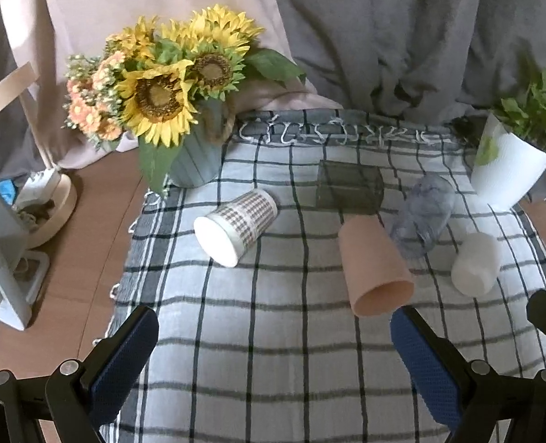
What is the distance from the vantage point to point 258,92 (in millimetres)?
488

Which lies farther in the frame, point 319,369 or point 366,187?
point 366,187

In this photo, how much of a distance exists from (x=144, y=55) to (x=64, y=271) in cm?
34.8

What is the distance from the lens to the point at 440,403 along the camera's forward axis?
0.199 feet

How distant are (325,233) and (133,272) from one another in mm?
275

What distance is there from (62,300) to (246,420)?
0.317 m

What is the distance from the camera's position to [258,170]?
0.476 meters

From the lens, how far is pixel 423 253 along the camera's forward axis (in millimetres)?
359

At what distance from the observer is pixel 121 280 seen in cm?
34.9

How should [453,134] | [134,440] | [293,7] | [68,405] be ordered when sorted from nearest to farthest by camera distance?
1. [68,405]
2. [134,440]
3. [293,7]
4. [453,134]

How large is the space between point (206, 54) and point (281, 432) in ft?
1.347

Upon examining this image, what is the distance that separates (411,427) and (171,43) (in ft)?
1.627

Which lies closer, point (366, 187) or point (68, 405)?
point (68, 405)

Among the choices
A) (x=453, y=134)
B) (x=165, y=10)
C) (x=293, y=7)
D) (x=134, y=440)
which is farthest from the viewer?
(x=453, y=134)

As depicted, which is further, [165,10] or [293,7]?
[293,7]

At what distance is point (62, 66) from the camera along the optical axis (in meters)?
0.409

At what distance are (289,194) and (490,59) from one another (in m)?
0.484

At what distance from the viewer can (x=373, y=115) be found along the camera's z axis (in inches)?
19.91

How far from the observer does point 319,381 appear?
263 mm

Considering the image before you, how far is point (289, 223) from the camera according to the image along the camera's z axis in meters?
0.403

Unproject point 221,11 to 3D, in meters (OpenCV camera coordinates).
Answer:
(-0.075, -0.305, 0.323)

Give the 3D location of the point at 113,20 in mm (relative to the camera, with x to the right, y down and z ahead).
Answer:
(-253, -323, 312)

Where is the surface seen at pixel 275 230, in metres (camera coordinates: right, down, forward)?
(0.004, 0.012, 0.395)
